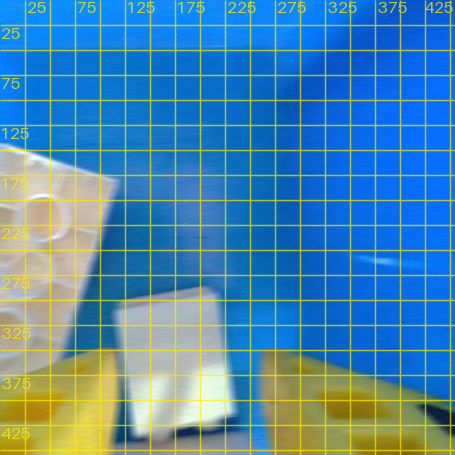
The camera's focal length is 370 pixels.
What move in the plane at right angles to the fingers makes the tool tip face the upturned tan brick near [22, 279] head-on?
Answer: 45 mm to the left, 16 mm up
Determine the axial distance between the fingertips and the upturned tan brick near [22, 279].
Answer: 17 mm
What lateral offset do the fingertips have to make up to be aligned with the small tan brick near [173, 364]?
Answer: 4 mm to the left
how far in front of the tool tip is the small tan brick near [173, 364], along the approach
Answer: 14 mm
